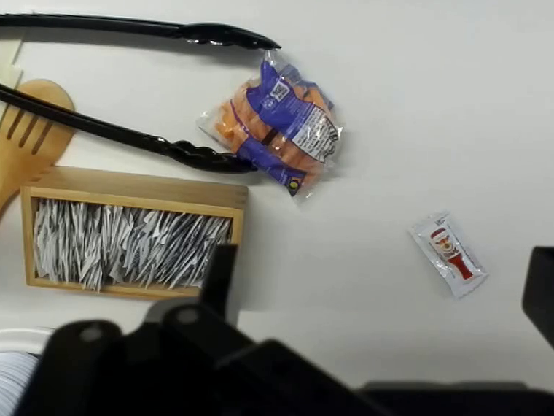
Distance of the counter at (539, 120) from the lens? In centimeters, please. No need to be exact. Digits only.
46
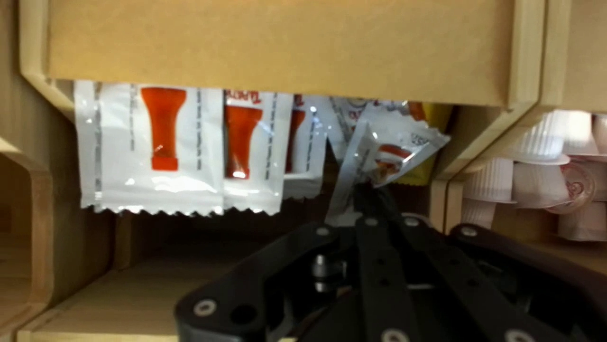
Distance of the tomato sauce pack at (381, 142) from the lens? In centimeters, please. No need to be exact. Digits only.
14
